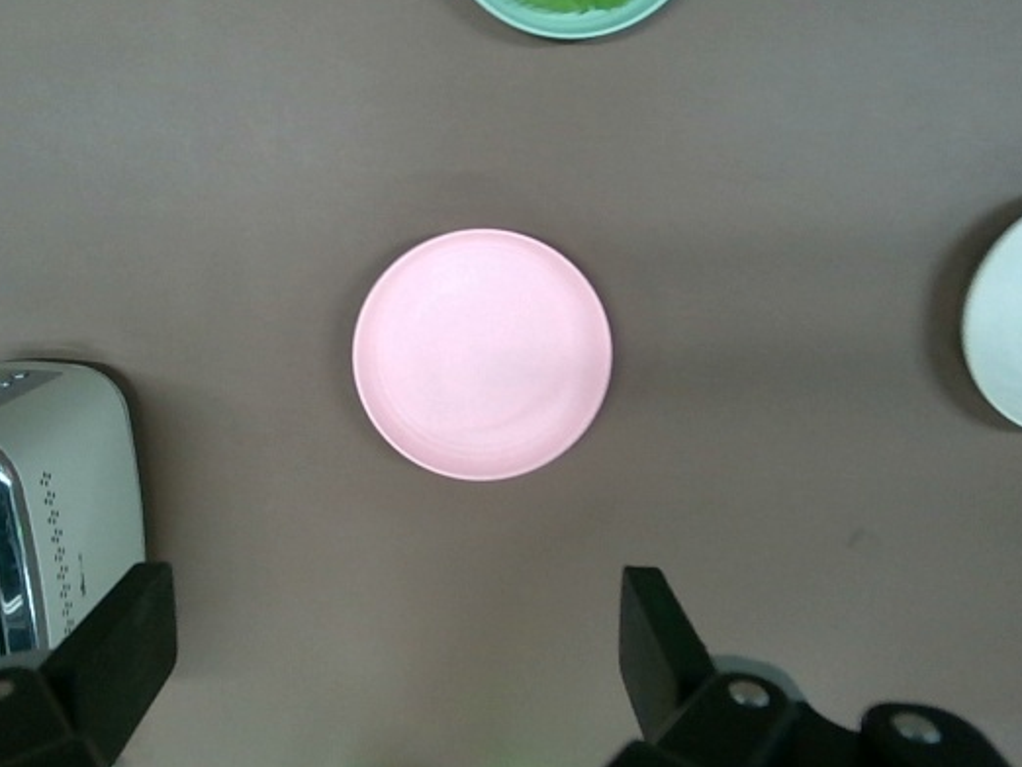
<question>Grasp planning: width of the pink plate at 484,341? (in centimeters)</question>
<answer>It measures about 20.0 cm.</answer>
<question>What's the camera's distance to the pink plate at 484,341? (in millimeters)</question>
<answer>The pink plate at 484,341 sits about 607 mm away.</answer>
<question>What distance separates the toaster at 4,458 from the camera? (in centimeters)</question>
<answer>The depth is 46.1 cm.</answer>
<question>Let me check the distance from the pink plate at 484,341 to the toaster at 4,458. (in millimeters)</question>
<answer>~341 mm</answer>
